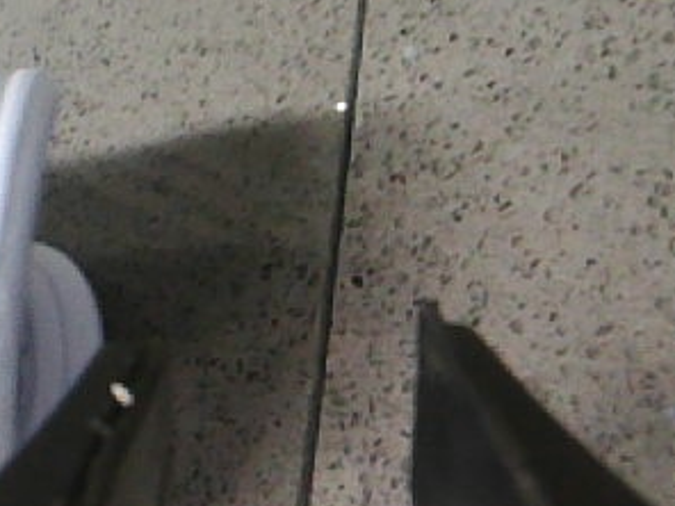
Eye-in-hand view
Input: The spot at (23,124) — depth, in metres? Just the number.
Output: 0.193
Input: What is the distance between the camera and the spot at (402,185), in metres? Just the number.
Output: 0.249
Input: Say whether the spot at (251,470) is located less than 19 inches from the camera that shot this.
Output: Yes
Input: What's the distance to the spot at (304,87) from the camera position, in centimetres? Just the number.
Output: 27.3
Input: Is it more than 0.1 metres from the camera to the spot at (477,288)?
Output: Yes
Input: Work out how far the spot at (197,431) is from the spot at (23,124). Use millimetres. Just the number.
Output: 93
